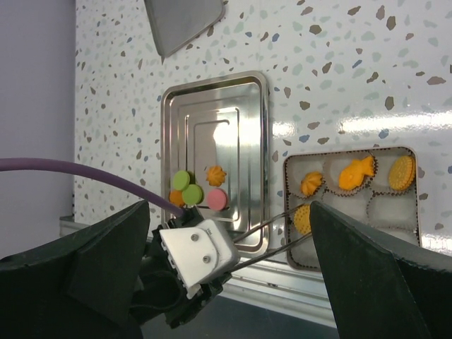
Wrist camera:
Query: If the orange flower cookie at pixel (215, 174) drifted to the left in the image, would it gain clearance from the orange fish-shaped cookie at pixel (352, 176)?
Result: yes
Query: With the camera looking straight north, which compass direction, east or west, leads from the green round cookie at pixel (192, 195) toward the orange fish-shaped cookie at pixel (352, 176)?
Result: east
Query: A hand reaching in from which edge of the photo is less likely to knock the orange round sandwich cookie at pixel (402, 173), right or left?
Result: left
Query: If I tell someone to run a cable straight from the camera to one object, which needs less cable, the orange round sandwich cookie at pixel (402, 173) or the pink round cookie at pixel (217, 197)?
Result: the orange round sandwich cookie
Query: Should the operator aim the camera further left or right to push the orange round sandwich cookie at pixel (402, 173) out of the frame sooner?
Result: left
